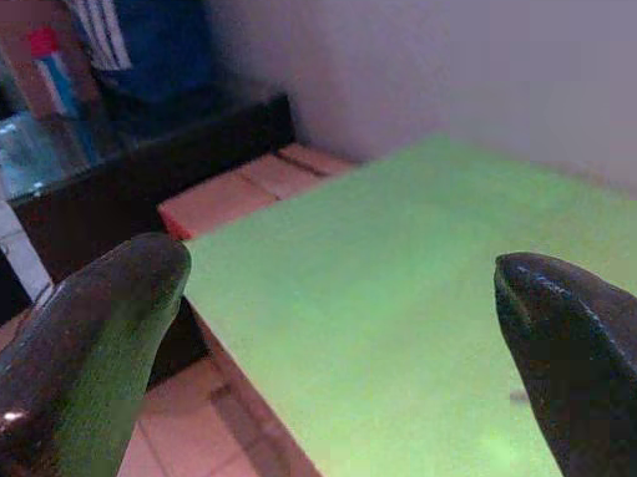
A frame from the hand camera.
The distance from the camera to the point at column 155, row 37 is 37 inches.
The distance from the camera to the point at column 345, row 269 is 20 inches.
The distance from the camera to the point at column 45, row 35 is 36 inches.
